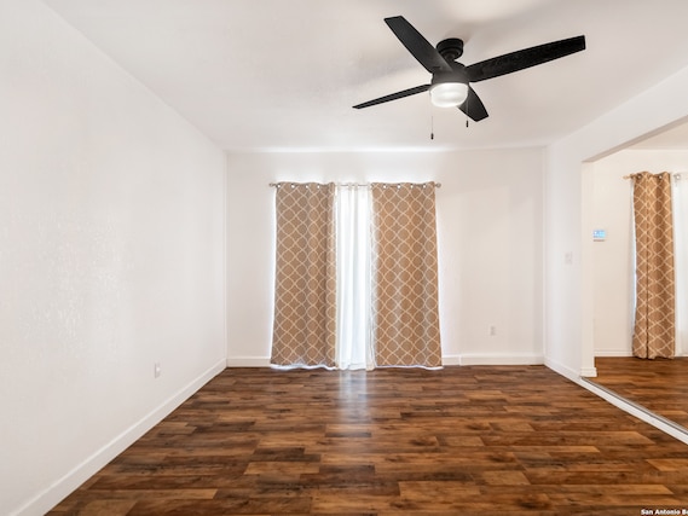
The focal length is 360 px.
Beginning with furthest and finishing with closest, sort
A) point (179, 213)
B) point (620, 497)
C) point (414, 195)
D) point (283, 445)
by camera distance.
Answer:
point (414, 195), point (179, 213), point (283, 445), point (620, 497)

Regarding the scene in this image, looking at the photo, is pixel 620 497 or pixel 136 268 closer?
pixel 620 497

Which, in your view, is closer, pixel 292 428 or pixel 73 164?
pixel 73 164

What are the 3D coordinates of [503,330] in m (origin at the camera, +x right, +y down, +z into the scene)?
(1.89, 0.85, 4.15)

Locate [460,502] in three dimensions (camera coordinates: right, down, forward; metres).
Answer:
(0.60, 1.26, 1.83)

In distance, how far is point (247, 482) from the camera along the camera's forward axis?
2050 mm

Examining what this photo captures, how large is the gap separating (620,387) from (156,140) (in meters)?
4.56

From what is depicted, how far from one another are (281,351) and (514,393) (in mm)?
2473

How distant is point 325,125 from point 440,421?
2736 mm

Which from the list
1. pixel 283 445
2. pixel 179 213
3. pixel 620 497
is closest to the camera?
pixel 620 497

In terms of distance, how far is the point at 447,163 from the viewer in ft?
13.7

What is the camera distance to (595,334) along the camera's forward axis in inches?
171

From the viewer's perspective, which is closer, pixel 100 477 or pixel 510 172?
pixel 100 477

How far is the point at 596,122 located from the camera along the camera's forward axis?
10.4 feet

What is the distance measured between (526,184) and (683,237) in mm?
2096

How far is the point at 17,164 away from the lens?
1.66 metres

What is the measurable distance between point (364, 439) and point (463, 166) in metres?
3.17

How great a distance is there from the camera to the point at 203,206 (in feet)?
12.1

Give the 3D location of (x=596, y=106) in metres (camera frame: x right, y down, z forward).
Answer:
(2.11, -1.26, 2.90)

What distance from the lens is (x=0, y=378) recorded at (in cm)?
159

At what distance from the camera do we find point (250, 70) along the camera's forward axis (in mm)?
2398

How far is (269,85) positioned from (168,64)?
64 cm

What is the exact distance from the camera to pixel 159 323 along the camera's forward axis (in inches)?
112
